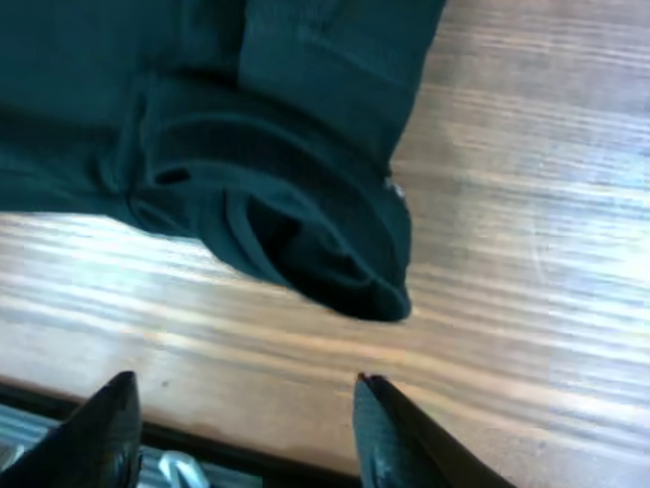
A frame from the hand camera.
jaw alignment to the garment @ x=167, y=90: left by 32 mm, up by 42 mm
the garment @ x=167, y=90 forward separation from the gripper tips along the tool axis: 99 mm
